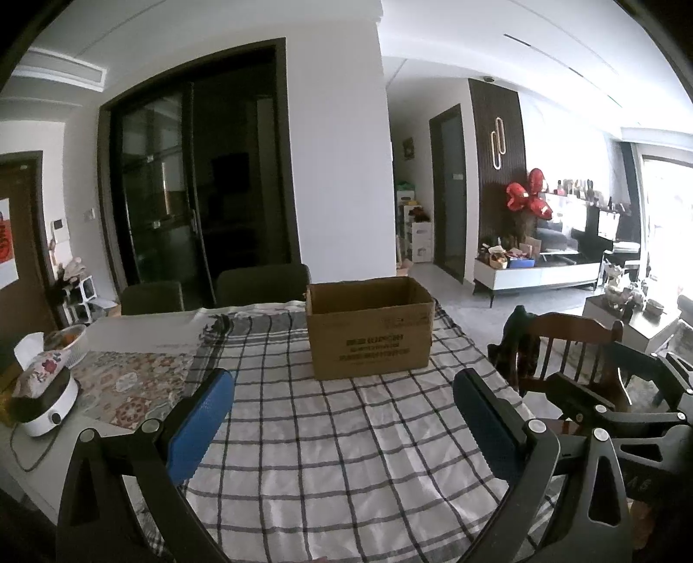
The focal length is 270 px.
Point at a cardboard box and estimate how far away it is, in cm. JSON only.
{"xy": [369, 327], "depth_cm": 45.6}
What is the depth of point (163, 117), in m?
1.232
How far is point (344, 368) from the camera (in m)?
0.489
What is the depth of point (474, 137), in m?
2.038
